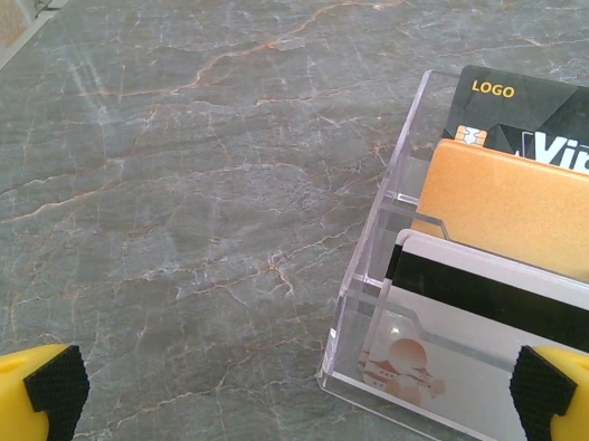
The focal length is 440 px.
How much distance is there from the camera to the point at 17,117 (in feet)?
0.90

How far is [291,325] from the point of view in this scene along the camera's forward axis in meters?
0.18

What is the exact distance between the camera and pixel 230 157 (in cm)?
24.2

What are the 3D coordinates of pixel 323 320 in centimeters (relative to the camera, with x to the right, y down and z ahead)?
(1.2, 4.1, 18.1)

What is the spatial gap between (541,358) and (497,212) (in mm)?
76

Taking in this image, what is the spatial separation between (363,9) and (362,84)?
99 millimetres

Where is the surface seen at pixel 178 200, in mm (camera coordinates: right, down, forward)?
(-60, -10, 225)

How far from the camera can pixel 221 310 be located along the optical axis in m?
0.19

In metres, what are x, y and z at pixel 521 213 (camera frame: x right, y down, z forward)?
(0.077, -0.002, 0.149)

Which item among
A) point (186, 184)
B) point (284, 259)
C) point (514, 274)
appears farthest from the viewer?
point (186, 184)

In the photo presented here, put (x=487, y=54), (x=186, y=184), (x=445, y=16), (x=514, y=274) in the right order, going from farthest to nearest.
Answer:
(x=445, y=16)
(x=487, y=54)
(x=186, y=184)
(x=514, y=274)

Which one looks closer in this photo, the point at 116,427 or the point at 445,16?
the point at 116,427

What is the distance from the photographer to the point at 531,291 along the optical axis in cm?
13.6

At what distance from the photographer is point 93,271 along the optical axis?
20.2 cm

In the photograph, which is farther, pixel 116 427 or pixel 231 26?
pixel 231 26

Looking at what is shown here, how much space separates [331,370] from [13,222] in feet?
0.57

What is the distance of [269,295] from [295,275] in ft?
0.05

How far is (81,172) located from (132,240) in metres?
0.06

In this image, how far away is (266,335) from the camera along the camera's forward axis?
0.586ft

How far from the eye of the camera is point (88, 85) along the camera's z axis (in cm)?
29.2

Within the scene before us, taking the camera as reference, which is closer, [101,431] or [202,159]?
[101,431]

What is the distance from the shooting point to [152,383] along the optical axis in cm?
16.9

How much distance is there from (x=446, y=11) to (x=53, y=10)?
35.4 cm
